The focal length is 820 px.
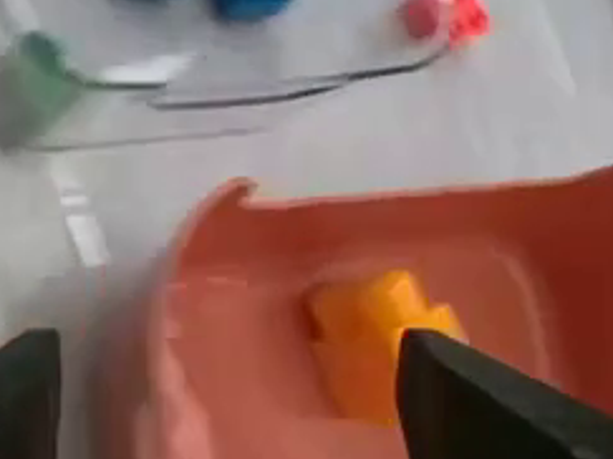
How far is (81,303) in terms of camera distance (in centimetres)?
33.0

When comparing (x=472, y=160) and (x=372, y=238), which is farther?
(x=472, y=160)

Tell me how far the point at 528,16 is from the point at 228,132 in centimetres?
20.7

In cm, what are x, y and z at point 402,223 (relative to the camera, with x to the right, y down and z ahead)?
(4.1, -0.3, 37.4)

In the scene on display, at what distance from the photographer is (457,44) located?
44.2 centimetres

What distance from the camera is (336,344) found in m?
0.369

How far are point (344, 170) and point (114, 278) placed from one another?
130 mm

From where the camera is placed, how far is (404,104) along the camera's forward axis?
1.419ft

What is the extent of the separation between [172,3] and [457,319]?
207 millimetres

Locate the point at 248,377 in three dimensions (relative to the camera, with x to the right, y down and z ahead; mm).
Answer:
(-27, 65, 361)

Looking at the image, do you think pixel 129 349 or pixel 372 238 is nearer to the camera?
pixel 129 349

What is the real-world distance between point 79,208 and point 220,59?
10.1 centimetres

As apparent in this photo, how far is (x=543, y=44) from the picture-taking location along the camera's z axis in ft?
1.606

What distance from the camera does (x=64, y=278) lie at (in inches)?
12.93

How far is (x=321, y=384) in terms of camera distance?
378mm

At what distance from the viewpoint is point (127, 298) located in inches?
13.40

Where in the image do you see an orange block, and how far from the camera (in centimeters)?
(382, 334), 35.1 centimeters

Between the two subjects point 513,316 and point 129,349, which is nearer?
point 129,349
